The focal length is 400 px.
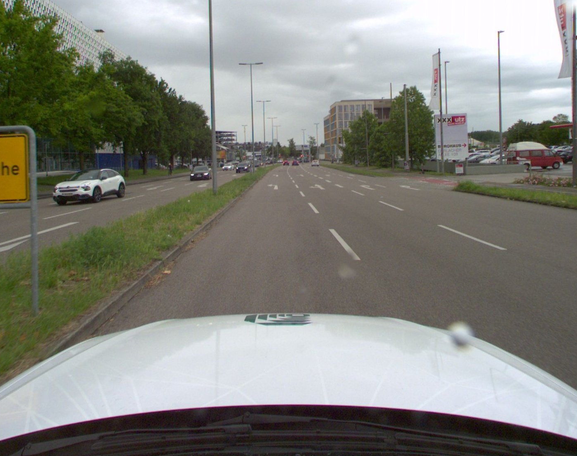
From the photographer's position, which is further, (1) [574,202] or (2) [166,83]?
(2) [166,83]

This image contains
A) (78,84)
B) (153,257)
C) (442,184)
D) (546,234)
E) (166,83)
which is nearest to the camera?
(153,257)

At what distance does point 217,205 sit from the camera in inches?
477

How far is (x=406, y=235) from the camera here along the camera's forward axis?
8.82 m

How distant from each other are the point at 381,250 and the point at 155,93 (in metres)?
51.3

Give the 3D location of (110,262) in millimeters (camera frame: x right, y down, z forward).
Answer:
(-2331, 429, 5257)

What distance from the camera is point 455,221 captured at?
10740mm

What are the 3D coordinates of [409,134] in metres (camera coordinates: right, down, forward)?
(13.51, -10.41, 44.60)

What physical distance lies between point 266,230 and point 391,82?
4738cm

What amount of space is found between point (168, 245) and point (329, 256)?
269 cm

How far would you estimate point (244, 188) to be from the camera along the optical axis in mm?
21492

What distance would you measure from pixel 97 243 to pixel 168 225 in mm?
3040

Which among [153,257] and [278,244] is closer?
[153,257]

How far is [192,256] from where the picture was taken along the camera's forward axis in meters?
6.67

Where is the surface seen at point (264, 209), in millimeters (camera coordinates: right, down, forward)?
(-832, -635, 13283)

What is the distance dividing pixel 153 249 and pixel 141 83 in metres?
49.5

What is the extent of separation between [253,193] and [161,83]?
43755mm

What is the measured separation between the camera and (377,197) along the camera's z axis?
17715 millimetres

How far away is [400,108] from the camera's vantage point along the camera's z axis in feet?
152

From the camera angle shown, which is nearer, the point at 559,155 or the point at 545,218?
the point at 545,218

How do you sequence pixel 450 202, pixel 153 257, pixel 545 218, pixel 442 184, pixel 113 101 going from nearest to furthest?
pixel 153 257 < pixel 545 218 < pixel 450 202 < pixel 442 184 < pixel 113 101

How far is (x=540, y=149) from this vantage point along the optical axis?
38.0 meters

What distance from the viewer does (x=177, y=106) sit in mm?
56114
